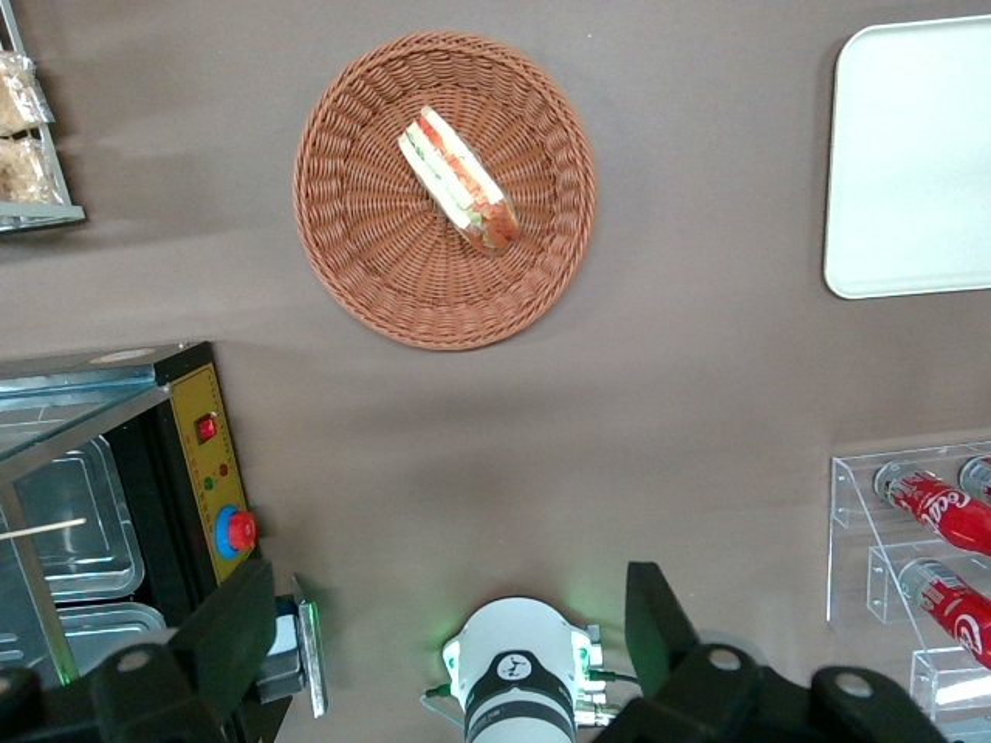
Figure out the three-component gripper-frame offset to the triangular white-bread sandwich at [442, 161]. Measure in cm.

3.7 left, then 18.2 up, then 40.7 forward

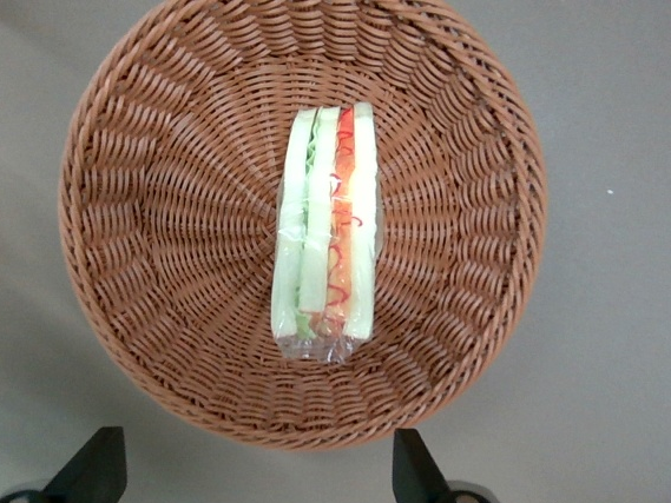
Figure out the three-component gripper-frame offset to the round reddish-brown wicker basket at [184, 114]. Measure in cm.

6.2 left, then 14.3 up, then 16.7 forward

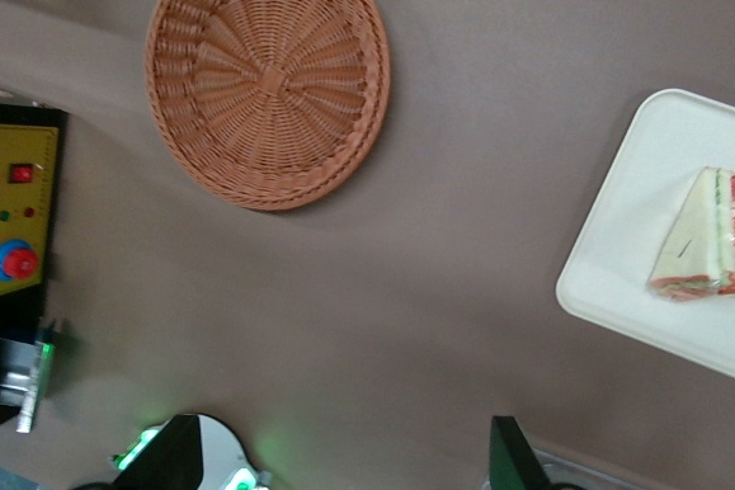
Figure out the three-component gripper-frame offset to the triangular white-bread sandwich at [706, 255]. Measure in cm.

31.6 right, then 1.1 up, then 30.3 forward

